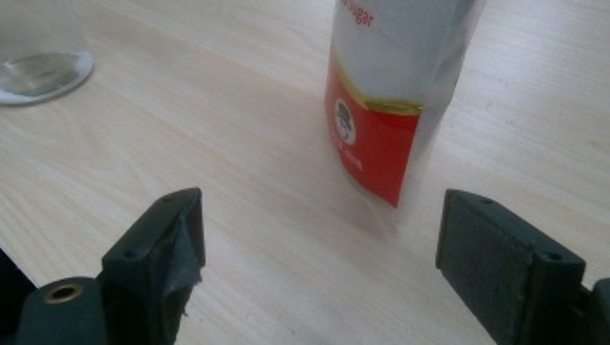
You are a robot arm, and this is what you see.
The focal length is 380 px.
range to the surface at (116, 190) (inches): 7.8
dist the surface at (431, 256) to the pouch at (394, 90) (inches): 3.1
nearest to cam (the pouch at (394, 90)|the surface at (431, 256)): pouch at (394, 90)
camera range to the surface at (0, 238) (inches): 6.9
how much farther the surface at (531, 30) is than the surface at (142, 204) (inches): 5.6
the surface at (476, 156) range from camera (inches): 8.8
